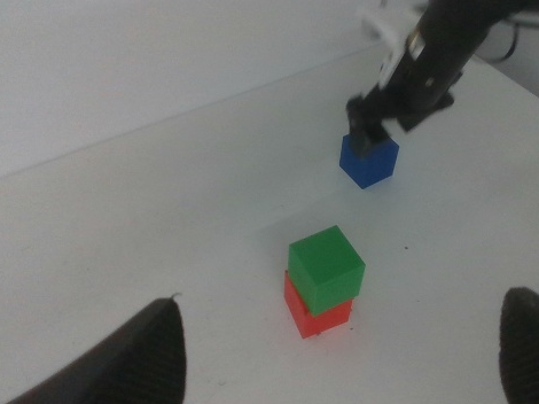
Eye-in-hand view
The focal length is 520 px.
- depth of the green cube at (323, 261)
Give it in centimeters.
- about 45 centimeters
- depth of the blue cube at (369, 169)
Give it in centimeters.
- about 62 centimeters
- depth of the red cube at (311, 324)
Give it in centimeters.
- about 49 centimeters
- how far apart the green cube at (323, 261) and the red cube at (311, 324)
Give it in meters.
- about 0.08 meters
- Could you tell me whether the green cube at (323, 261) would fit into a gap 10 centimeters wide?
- yes
